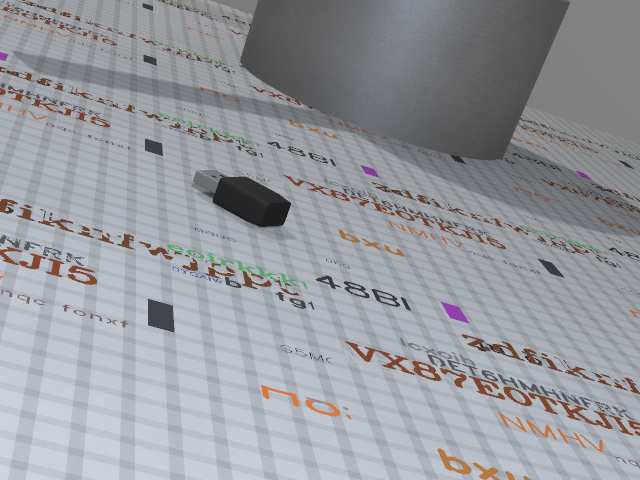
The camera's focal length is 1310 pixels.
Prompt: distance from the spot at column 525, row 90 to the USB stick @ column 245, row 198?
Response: About 31.9 cm apart.

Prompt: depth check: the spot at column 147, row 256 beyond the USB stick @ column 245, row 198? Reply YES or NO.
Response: NO.

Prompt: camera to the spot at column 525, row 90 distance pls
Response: The spot at column 525, row 90 sits about 73.0 cm away.

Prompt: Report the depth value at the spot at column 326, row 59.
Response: 69.1 cm, roughly.

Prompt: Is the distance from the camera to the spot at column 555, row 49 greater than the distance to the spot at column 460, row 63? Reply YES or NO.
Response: YES.

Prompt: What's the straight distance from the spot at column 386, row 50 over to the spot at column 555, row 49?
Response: Looks like 330.9 cm.

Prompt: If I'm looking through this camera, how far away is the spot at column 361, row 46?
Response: Close to 68.2 cm.

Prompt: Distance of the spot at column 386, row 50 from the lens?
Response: Its depth is about 68.0 cm.

